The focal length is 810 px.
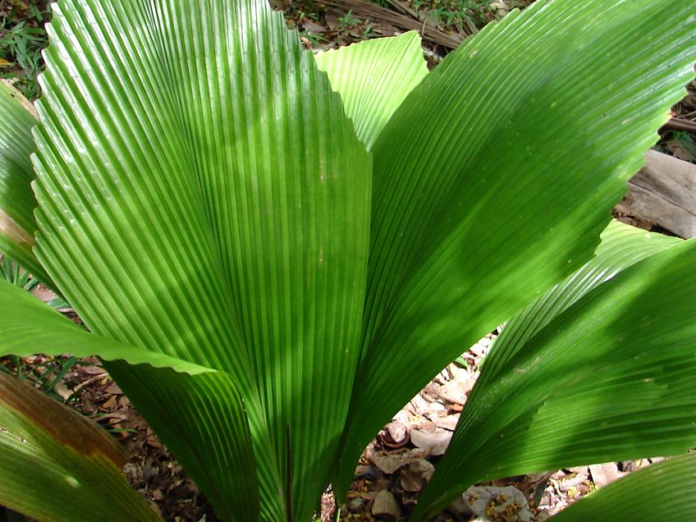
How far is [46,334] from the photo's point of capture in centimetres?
73

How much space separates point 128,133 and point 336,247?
310 millimetres

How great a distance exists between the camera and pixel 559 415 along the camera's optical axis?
1.11 metres

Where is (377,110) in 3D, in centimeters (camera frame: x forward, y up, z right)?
(146, 27, 5)

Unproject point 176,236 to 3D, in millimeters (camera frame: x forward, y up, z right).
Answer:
(1013, 31, -217)

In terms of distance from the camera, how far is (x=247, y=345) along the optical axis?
42.5 inches

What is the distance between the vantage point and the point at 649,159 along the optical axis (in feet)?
8.03

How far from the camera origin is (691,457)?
1228mm

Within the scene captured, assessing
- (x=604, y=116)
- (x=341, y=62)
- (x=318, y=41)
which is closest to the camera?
(x=604, y=116)

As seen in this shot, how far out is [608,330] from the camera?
1.13 meters

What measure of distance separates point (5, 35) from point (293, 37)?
5.25ft

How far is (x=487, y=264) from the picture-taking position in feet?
3.59

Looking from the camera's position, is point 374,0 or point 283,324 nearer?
point 283,324

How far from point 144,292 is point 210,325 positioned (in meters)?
0.10

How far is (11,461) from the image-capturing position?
1113 millimetres

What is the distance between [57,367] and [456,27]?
1926mm

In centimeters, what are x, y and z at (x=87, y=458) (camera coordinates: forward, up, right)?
(116, -29, -38)

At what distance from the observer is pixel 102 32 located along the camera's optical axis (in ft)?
3.30

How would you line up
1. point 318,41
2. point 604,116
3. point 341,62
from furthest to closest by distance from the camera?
point 318,41
point 341,62
point 604,116

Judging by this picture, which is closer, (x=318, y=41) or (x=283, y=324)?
(x=283, y=324)

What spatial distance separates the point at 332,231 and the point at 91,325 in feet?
1.10

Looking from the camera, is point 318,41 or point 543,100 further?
point 318,41

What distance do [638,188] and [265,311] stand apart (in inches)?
66.6
